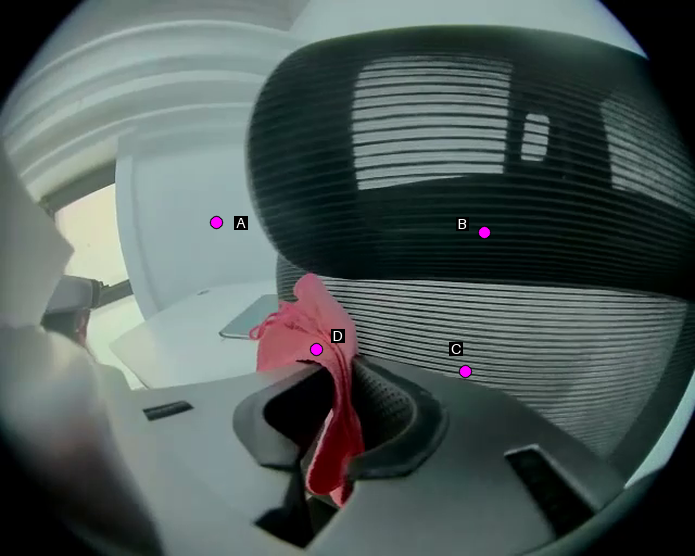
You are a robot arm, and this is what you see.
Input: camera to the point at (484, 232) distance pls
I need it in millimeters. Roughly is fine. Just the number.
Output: 62
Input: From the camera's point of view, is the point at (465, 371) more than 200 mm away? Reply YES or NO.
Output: NO
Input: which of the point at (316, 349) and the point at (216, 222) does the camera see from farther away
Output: point at (216, 222)
